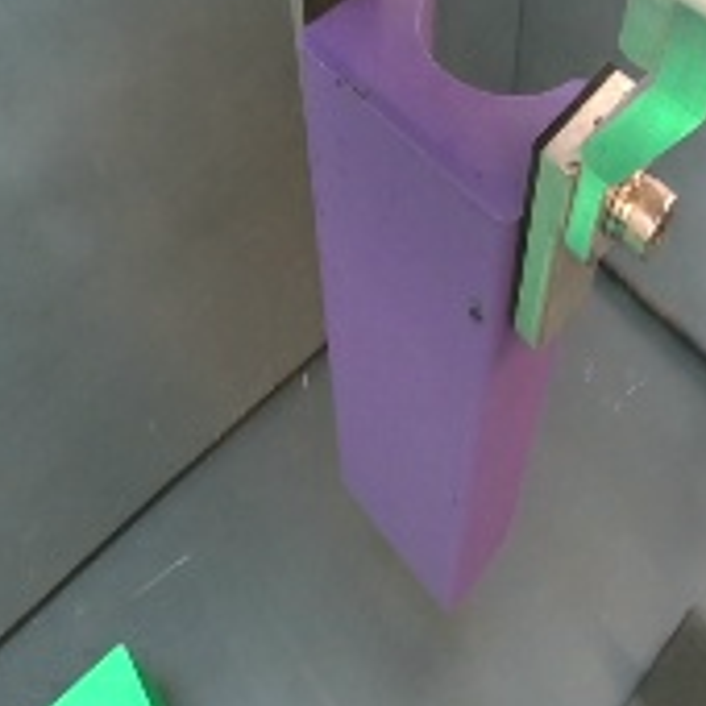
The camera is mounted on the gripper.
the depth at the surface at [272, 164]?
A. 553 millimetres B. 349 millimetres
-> B. 349 millimetres
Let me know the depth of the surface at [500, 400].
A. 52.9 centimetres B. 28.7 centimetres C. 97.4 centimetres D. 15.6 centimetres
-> D. 15.6 centimetres
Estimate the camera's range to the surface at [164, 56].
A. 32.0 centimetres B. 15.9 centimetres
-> A. 32.0 centimetres
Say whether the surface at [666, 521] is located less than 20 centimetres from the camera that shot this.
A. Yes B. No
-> B. No
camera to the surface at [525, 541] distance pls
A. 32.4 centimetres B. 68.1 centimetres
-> A. 32.4 centimetres
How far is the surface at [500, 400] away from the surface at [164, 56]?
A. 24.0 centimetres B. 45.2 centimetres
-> A. 24.0 centimetres
